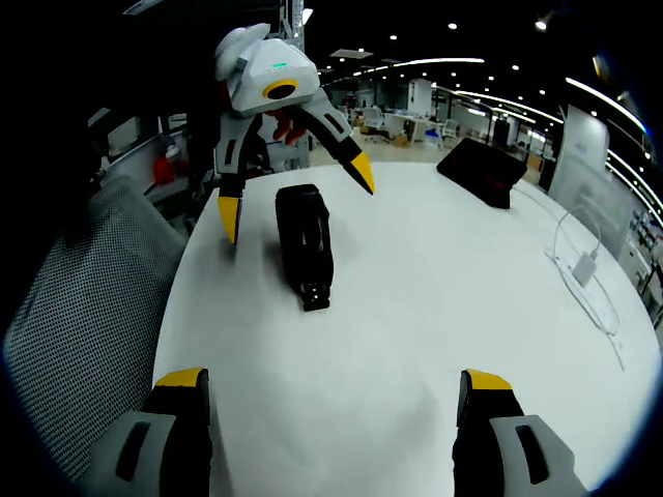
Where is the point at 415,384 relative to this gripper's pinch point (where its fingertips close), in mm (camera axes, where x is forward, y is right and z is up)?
(9, 56, -27)

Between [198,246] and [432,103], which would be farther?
[432,103]

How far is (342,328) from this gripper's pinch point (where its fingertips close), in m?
0.05

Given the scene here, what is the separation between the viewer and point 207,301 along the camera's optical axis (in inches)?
7.65

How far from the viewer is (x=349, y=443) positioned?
0.348 feet

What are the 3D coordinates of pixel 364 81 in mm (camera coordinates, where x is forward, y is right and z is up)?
(4012, 753, 4488)

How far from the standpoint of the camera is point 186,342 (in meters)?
0.16

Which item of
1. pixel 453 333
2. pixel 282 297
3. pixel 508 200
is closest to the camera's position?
pixel 453 333

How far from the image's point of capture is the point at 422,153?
3128 mm

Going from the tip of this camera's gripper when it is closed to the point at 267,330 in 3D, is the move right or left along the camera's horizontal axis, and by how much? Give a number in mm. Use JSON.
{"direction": "left", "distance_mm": 59}

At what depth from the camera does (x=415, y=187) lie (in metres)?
0.38

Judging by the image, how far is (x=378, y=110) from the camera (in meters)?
3.65

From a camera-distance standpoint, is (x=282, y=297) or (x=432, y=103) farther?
(x=432, y=103)

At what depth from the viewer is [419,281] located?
207 millimetres

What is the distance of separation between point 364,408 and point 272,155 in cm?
126.3

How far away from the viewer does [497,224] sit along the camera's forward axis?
285mm

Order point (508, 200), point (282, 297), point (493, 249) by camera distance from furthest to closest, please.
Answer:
point (508, 200)
point (493, 249)
point (282, 297)

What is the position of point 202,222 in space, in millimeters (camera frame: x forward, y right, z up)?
(323, -224, 70)

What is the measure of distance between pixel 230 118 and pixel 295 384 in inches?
9.08

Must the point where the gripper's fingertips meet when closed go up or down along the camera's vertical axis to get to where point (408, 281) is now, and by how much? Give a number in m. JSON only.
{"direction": "up", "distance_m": 0.044}

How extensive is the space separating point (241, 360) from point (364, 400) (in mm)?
98

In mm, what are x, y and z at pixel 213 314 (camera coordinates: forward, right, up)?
(184, -114, -49)

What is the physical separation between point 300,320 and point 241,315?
5.6 cm

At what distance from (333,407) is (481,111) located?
20.679 feet

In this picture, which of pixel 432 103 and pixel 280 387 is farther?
pixel 432 103

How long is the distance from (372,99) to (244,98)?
5886mm

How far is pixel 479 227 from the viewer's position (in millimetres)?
276
